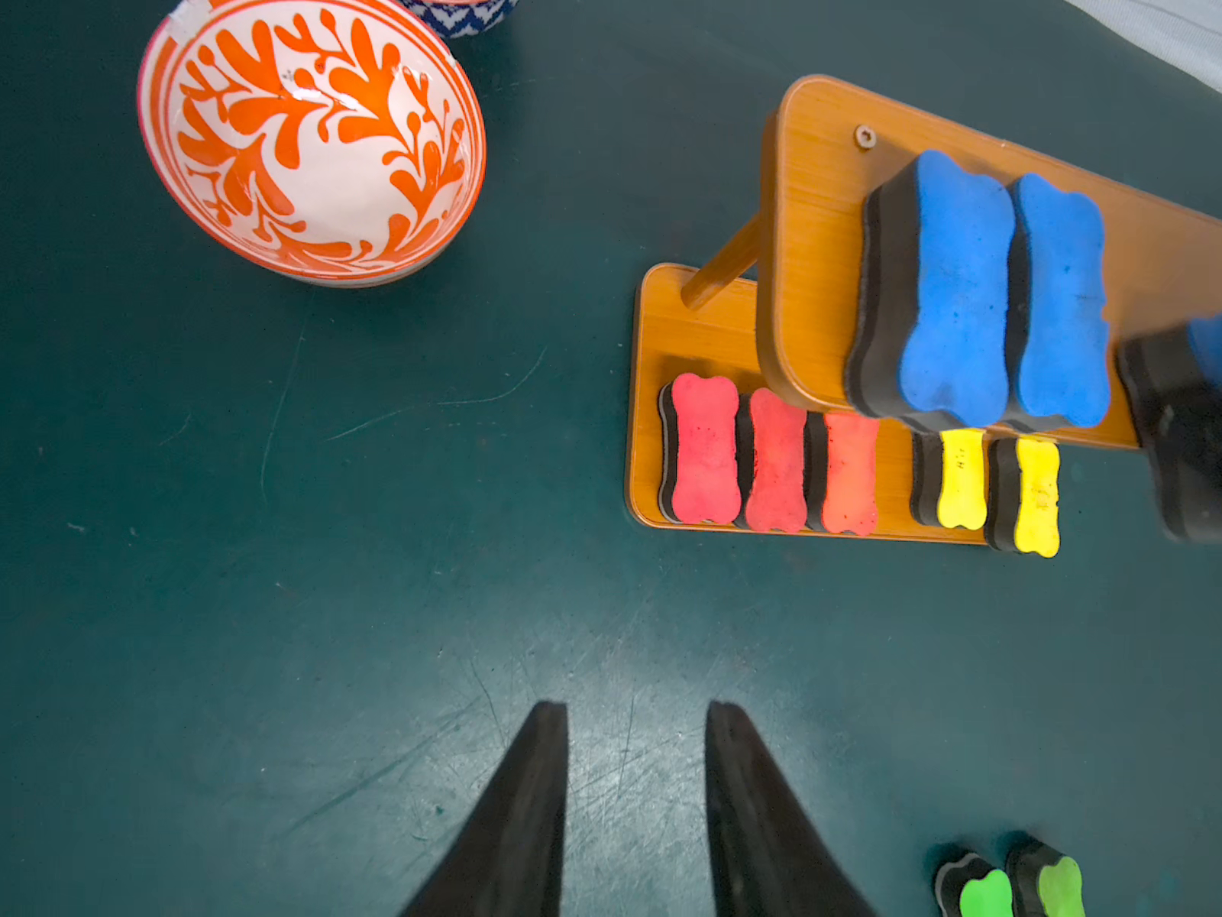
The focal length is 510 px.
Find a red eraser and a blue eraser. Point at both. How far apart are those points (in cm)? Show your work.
Red eraser: pixel (695, 403), depth ≈ 26.0 cm
Blue eraser: pixel (1056, 259), depth ≈ 15.2 cm
Offset across the image ≈ 10.0 cm
Depth offset = 26.0 − 15.2 = 10.8 cm
Straight-line distance = √(offset across the image² + depth offset²) = √(10.0² + 10.8²) = 14.7 cm
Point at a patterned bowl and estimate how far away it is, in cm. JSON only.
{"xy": [308, 106], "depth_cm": 22.1}
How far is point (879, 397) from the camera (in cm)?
13.9
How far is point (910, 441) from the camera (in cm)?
31.7
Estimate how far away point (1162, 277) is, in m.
0.196
